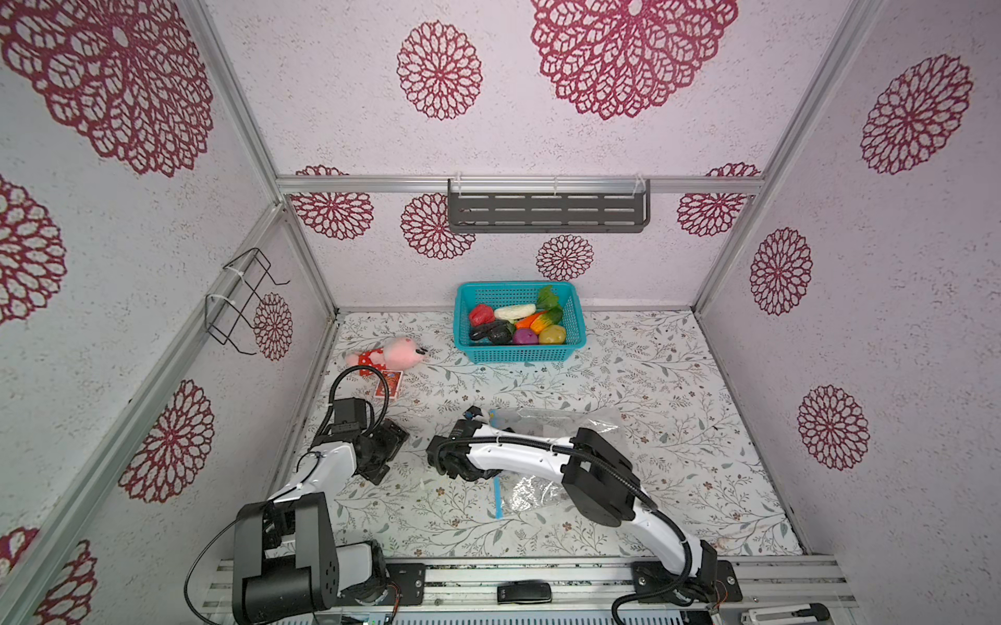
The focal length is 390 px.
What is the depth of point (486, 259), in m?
1.14
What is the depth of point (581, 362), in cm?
111.0
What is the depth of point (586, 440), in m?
0.56
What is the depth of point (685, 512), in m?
0.84
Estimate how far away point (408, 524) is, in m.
0.83
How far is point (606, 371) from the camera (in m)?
1.09
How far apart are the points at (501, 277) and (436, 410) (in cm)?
45.5
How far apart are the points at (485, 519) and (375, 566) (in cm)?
25.1
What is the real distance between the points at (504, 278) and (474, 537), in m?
0.73
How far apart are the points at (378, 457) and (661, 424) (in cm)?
68.4
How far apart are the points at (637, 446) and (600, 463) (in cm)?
40.3
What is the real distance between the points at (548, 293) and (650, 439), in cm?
49.0
